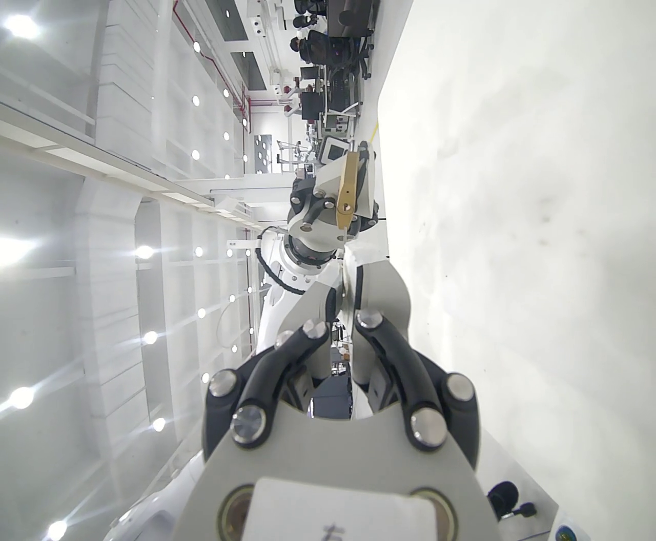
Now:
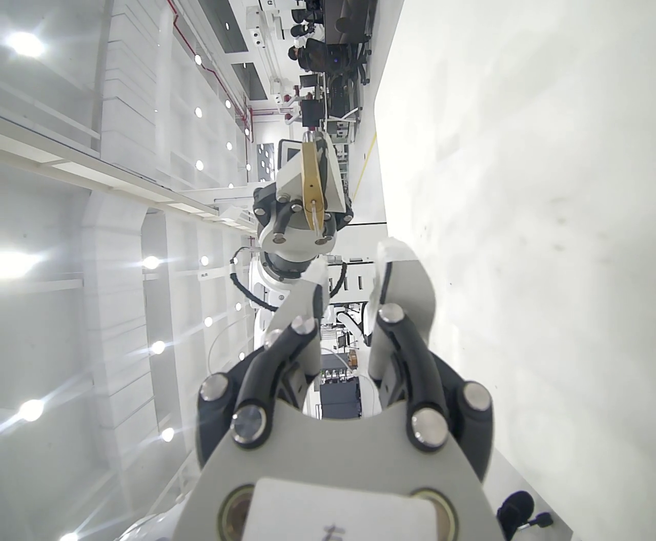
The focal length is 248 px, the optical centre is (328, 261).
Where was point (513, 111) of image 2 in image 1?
[509, 121]
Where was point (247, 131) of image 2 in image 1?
[245, 121]
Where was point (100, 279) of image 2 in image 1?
[93, 268]
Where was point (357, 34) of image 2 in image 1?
[360, 27]
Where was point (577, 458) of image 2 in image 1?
[555, 428]
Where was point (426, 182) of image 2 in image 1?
[426, 181]
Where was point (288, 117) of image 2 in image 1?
[287, 108]
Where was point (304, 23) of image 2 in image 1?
[307, 15]
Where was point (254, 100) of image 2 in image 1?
[253, 90]
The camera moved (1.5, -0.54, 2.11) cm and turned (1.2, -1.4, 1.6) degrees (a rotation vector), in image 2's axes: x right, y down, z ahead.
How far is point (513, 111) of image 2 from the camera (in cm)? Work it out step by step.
In image 1: (509, 121)
Lens distortion: too large to triangulate
Depth ~ 17.1 cm
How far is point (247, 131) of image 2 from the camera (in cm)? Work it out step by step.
In image 1: (245, 121)
Lens distortion: small
With the camera's turn undone = (245, 121) rotated by (-1.2, 1.4, -1.6) degrees = (249, 131)
Shift in x = 249 - 247 = 2 px, too small to triangulate
Depth ~ 593.5 cm
